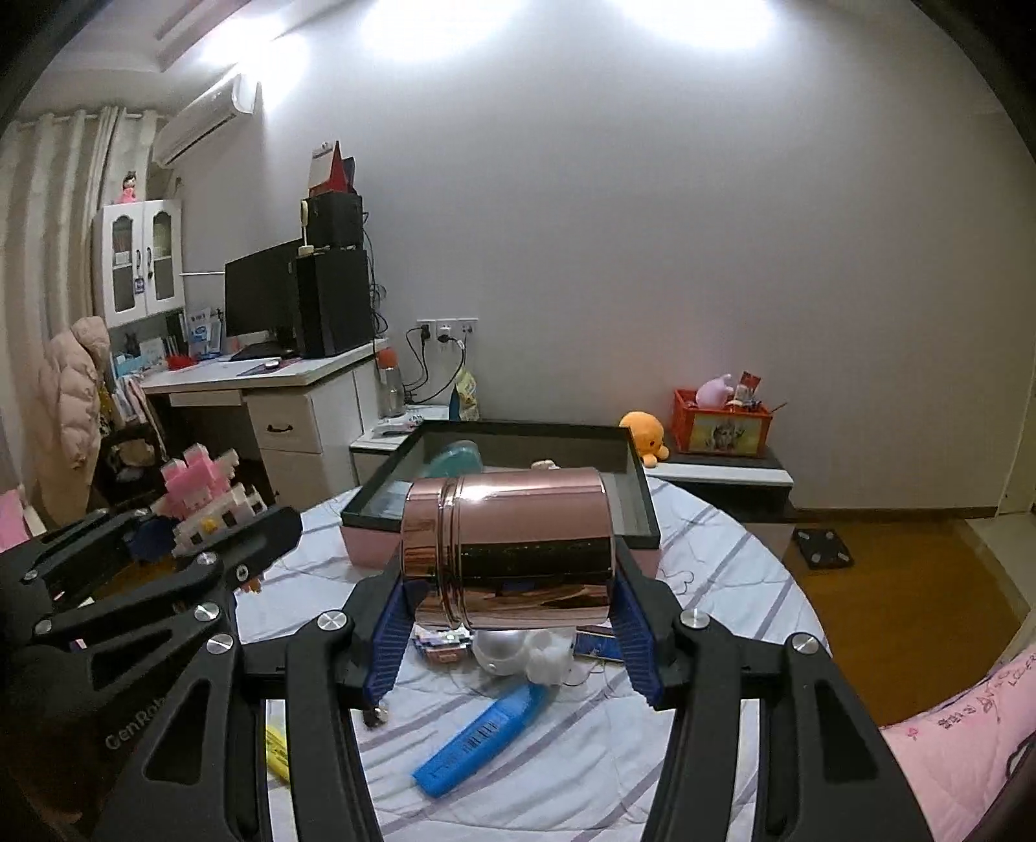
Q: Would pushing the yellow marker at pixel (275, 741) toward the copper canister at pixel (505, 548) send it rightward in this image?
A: Yes.
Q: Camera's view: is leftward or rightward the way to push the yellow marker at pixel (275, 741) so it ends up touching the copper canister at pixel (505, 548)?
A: Rightward.
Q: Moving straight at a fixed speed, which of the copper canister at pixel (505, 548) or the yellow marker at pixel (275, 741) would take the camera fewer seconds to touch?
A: The copper canister.
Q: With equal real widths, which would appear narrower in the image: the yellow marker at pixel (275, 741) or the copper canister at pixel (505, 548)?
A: The yellow marker.
